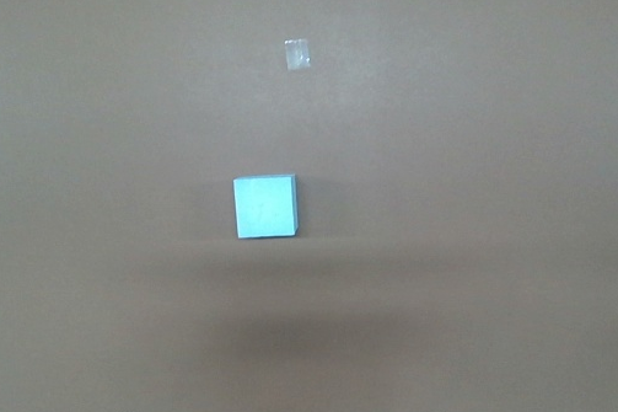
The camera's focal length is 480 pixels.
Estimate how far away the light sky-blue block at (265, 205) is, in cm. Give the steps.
Actual size ~ 6.4 cm
Opposite edges: (263, 175), (268, 236)
Size in the image = sqrt((268 - 263)**2 + (236 - 175)**2) = 61 px
Depth = focal length * actual size / size in the image = 480 * 6.4 / 61 = 50.4 cm
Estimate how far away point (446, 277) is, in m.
0.56
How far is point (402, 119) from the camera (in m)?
0.52
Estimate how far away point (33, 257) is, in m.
0.56
